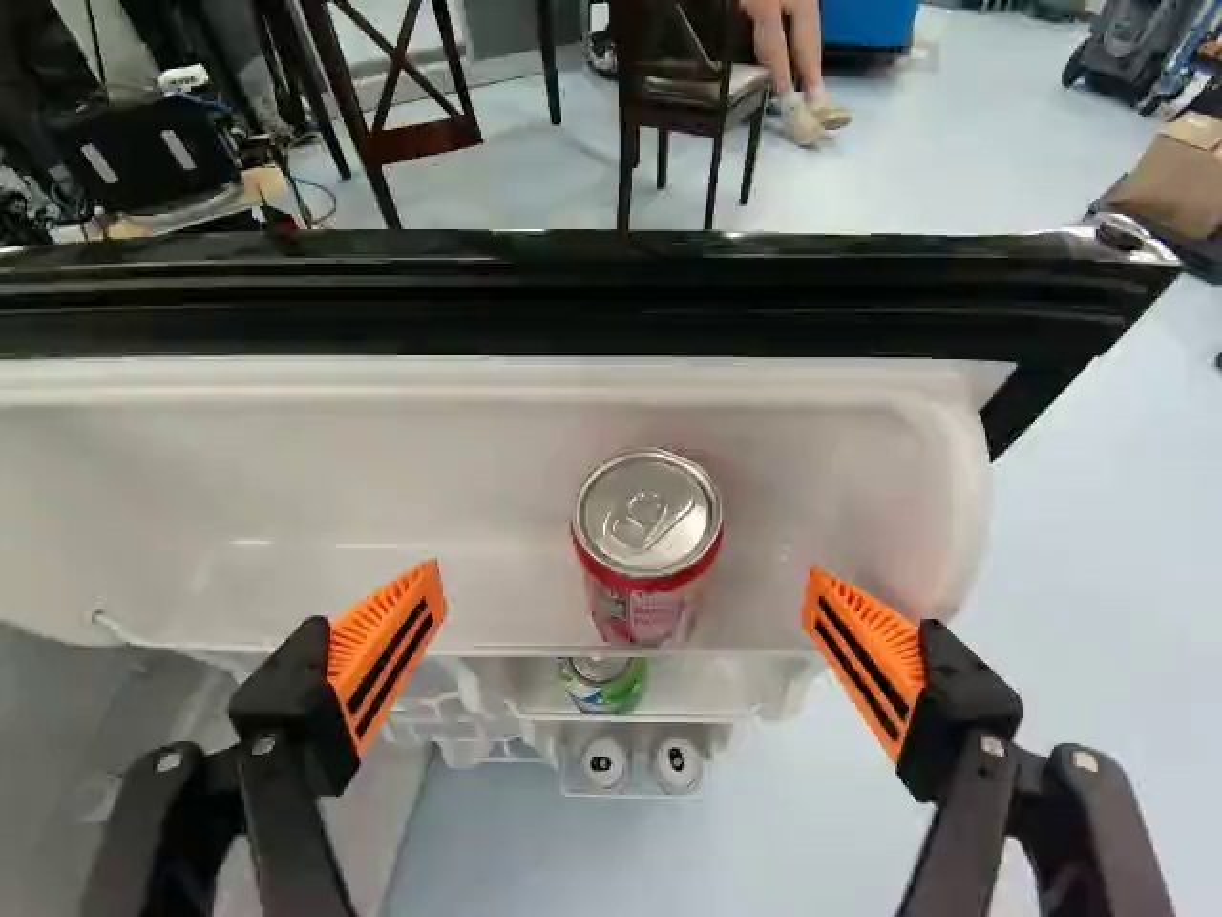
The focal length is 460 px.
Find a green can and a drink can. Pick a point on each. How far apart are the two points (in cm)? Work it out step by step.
Green can: pixel (600, 686), depth: about 30.1 cm
Drink can: pixel (646, 516), depth: about 16.1 cm
Difference across the image: about 12.7 cm
Depth difference = 30.1 - 16.1 = 14.0 cm
Total distance = sqrt(difference across the image^2 + depth difference^2) = sqrt(12.7^2 + 14.0^2) = 18.9 cm
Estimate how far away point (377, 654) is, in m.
0.131
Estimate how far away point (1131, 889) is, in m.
0.074
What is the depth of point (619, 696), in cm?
31.6
